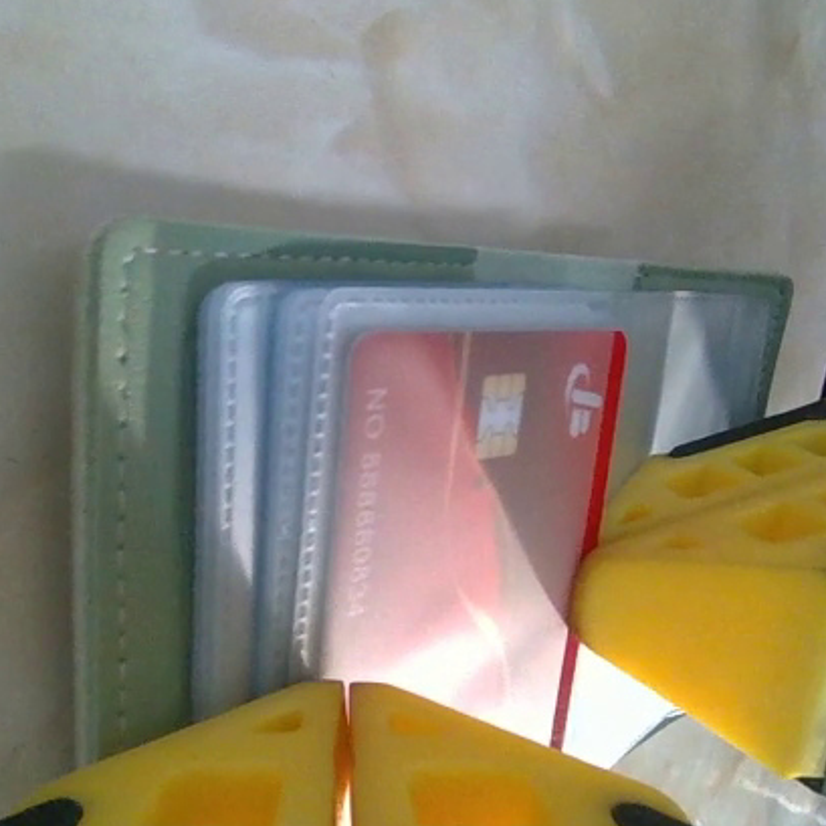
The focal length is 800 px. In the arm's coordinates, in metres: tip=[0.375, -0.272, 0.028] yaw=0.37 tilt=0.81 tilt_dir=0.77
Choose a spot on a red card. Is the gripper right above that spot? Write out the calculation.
Red card: at (477, 435)
Going straight down, the gripper lands at: (275, 684)
Offset right in the image ~ 0.020 m
Offset up in the image ~ 0.032 m
Image right, in the arm's axes = (cos(yaw), sin(yaw)) = (cos(0.37), sin(0.37)) = (0.932, 0.362)
Image up, in the arm's axes = (-sin(yaw), cos(yaw)) = (-0.362, 0.932)
Move = offset right * image right + offset up * image up = 0.020 * (0.932, 0.362) + 0.032 * (-0.362, 0.932) = (0.007, 0.037) m
Target = tip + move = (0.375, -0.272) + (0.007, 0.037) = (0.382, -0.235) m
Distance to move = sqrt(0.007**2 + 0.037**2) = 0.038 m
Lined up (within 0.02 m)? 0.038 >= 0.02, so no
